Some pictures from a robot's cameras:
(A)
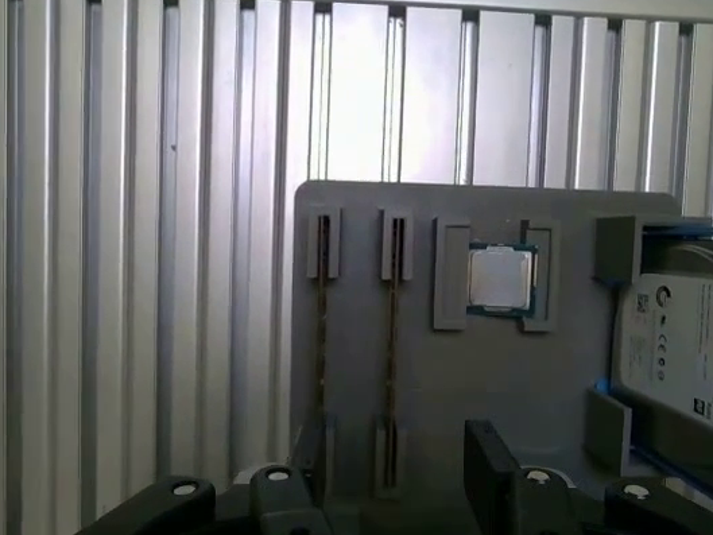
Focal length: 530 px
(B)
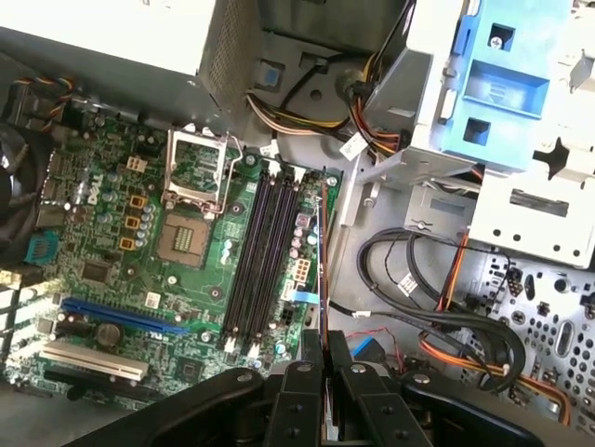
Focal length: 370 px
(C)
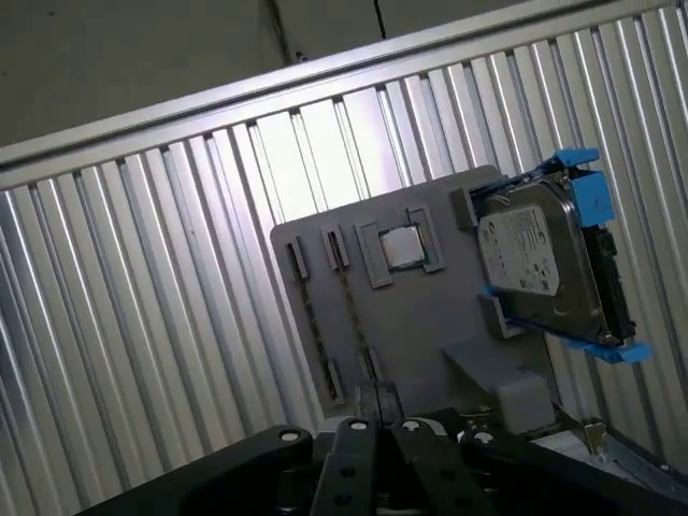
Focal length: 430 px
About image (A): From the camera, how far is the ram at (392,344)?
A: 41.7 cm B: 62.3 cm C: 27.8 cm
C: 27.8 cm
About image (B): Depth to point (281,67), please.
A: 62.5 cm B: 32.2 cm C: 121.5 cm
B: 32.2 cm
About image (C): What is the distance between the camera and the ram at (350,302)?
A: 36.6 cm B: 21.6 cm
A: 36.6 cm
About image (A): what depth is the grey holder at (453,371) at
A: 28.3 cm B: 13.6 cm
A: 28.3 cm
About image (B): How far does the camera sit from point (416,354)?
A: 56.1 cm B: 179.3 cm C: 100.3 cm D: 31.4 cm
D: 31.4 cm
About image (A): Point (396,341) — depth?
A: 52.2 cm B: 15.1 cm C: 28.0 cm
C: 28.0 cm
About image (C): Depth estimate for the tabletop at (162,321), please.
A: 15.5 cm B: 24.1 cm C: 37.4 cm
C: 37.4 cm
